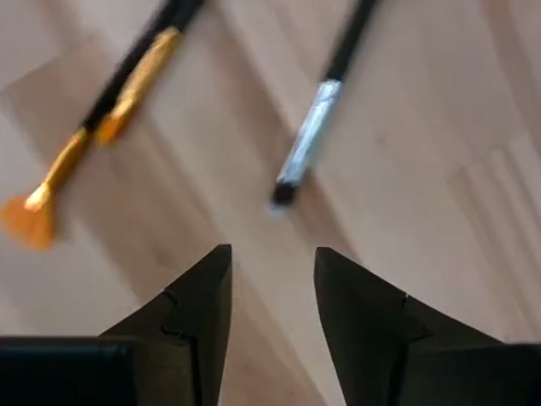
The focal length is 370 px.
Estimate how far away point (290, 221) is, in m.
0.151
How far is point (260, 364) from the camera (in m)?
0.160
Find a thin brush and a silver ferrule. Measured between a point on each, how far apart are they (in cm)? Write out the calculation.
Thin brush: pixel (26, 218), depth ~ 13.9 cm
Silver ferrule: pixel (328, 90), depth ~ 14.3 cm
Offset in the image plane ~ 12.7 cm
Depth offset = 14.3 - 13.9 = 0.4 cm
Total distance = sqrt(offset in the image plane**2 + depth offset**2) = sqrt(12.7**2 + 0.4**2) = 12.7 cm
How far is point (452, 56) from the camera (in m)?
0.146
